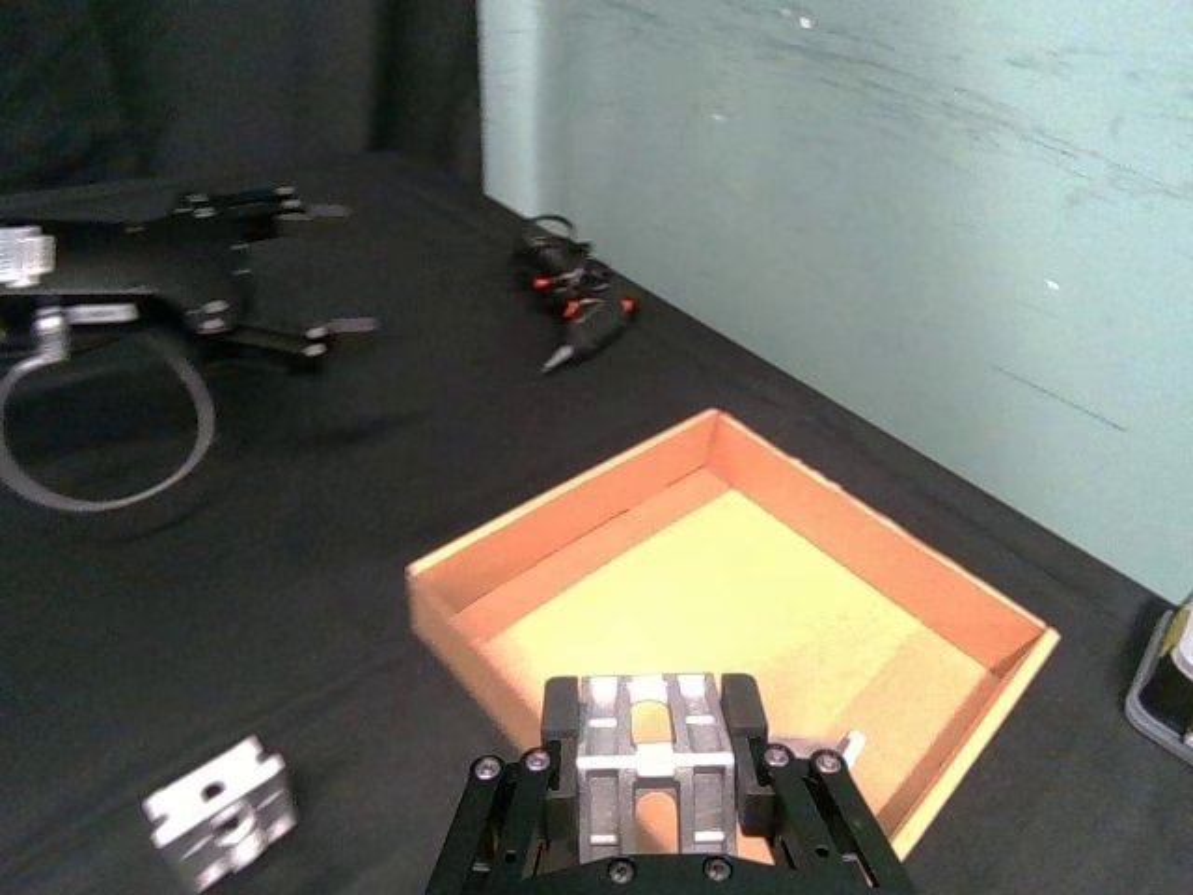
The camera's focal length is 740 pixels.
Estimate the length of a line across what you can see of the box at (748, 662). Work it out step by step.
Real size ≈ 20.2 cm
Edges: (516, 509), (947, 793)
Size in pixels = sqrt((947 - 516)^2 + (793 - 509)^2) = 516 px
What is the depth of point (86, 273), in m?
0.303
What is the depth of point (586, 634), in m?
0.334
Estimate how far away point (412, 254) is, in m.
0.617
